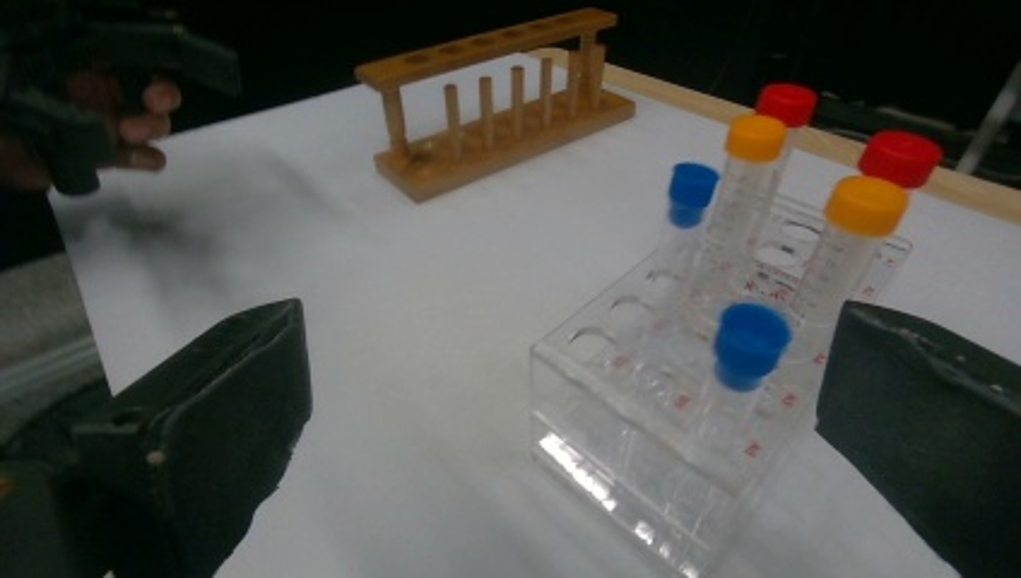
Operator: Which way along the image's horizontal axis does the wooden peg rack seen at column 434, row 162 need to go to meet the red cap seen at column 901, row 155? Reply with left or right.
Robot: right
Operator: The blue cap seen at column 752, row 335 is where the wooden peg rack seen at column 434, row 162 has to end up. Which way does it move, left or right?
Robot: right
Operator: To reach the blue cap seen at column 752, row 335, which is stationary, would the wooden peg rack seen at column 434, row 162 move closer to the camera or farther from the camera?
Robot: closer
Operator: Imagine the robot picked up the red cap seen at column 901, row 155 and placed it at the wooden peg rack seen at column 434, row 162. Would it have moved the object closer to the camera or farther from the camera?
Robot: farther
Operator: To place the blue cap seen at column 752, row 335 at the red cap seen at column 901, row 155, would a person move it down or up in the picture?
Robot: up
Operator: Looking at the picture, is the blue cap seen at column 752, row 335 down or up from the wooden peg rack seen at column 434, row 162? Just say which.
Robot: down
